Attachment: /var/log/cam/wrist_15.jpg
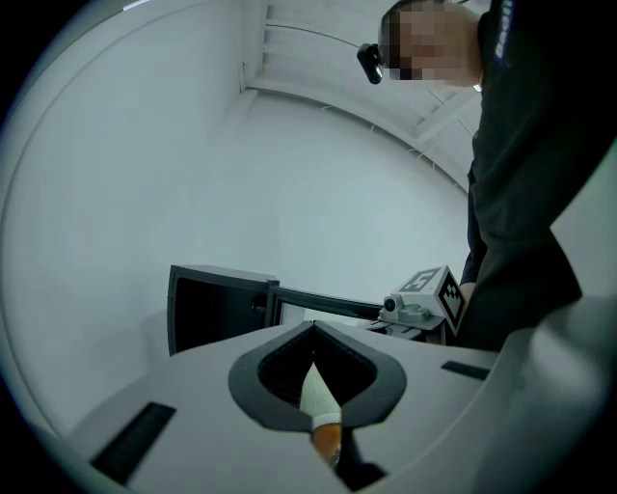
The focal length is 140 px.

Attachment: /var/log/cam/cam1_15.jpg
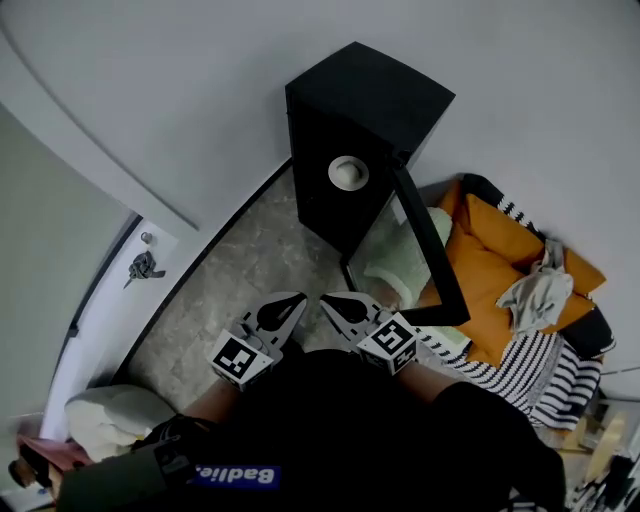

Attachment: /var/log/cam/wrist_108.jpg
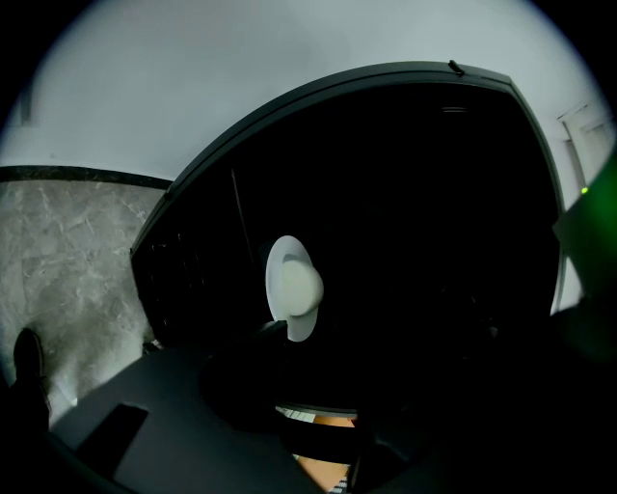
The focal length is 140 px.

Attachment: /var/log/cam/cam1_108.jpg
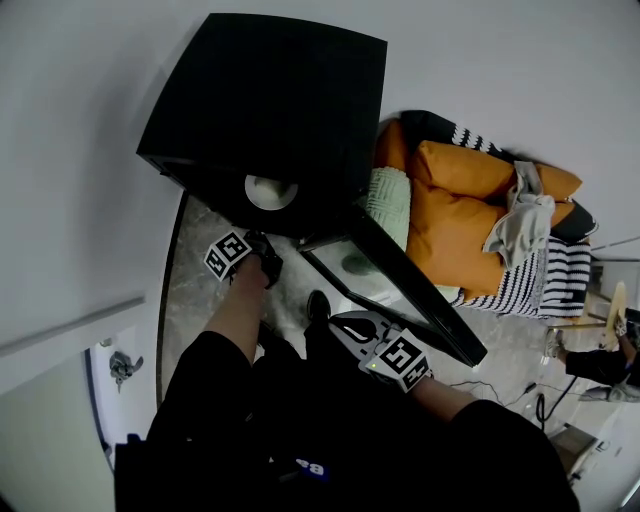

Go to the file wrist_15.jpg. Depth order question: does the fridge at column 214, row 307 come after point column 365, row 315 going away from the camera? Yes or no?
yes
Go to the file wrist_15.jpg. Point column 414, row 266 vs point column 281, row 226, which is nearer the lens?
point column 281, row 226
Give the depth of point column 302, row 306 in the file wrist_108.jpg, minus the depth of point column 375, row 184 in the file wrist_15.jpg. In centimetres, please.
-99.2cm
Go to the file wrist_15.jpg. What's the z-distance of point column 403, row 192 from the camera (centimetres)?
about 124.4cm
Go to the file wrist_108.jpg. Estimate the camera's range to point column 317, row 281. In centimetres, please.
about 19.3cm
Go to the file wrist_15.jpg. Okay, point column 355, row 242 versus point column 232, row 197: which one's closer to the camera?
point column 232, row 197
